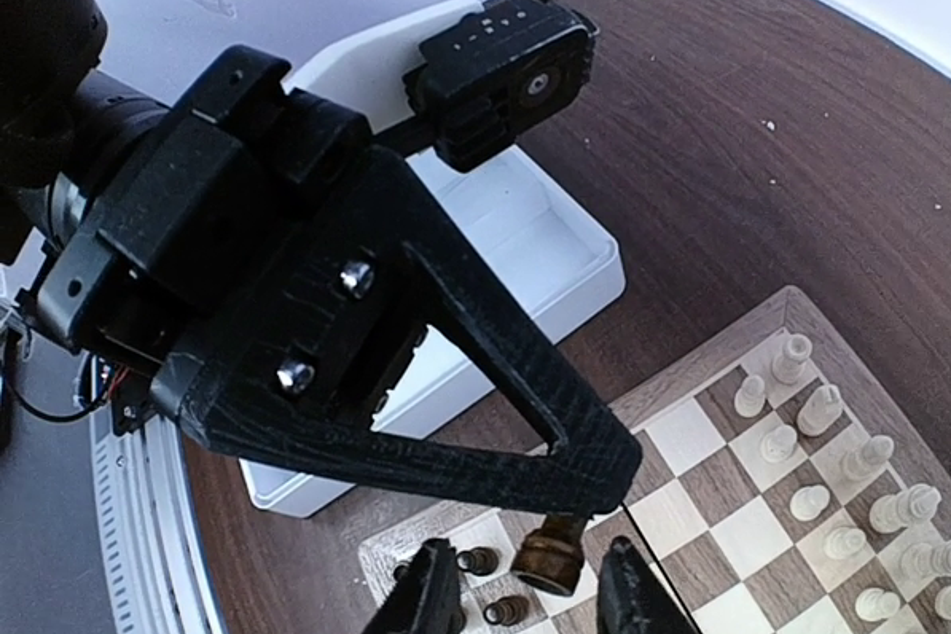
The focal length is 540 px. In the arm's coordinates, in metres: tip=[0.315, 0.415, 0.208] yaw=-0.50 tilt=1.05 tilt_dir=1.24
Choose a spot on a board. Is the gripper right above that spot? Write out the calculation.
Board: at (712, 526)
Going straight down, the gripper lands at: (526, 561)
Gap right in the picture ≈ 0.044 m
Gap up in the picture ≈ 0.022 m
Picture right, in the arm's axes = (cos(yaw), sin(yaw)) = (cos(-0.50), sin(-0.50)) = (0.878, -0.479)
Picture up, in the arm's axes = (-sin(yaw), cos(yaw)) = (0.479, 0.878)
Move = gap right × picture right + gap up × picture up = 0.044 × (0.878, -0.479) + 0.022 × (0.479, 0.878) = (0.049, -0.002) m
Target = tip + move = (0.315, 0.415) + (0.049, -0.002) = (0.364, 0.413) m
Length of the move = √(0.049² + (-0.002)²) = 0.049 m
Lined up (within 0.02 m)? 0.049 ≥ 0.02, so no
